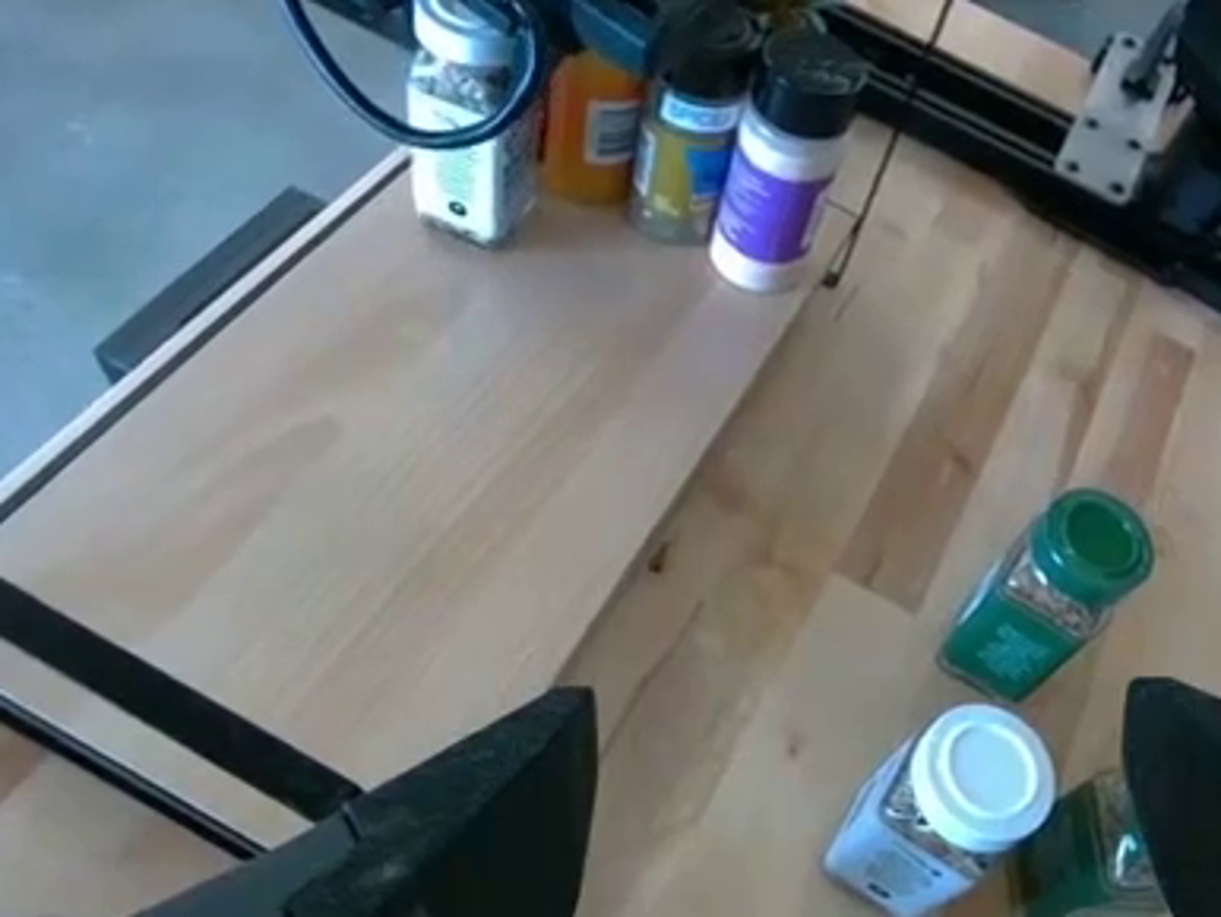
Prompt: To push the dark-lidded jar at <1070, 570> off the nearer of the photo's left and right edges, which side of it do I poke, left or right?
[a] right
[b] left
Response: b

Prompt: Suppose a light puff of air blows the purple label at <767, 222> slightly toward the camera's right. Do the purple label at <767, 222> and the dark-lidded jar at <1070, 570> end up further apart or closer together?
[a] further apart
[b] closer together
Response: b

